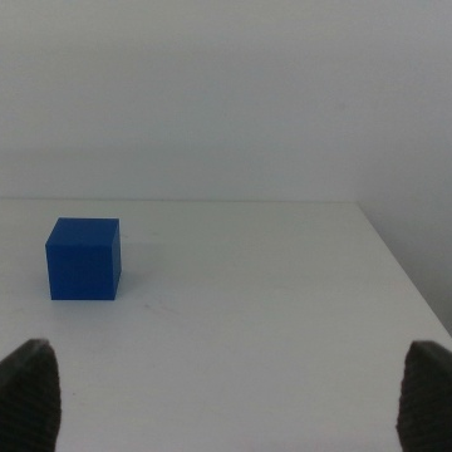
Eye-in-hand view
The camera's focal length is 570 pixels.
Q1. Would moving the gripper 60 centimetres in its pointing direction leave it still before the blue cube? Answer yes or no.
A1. No

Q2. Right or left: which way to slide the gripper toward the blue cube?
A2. Left

